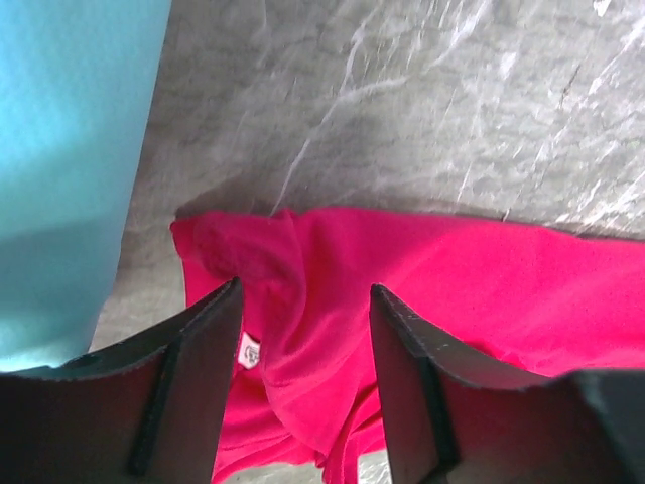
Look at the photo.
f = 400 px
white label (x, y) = [249, 349]
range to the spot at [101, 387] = 6 centimeters
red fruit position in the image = Not in view
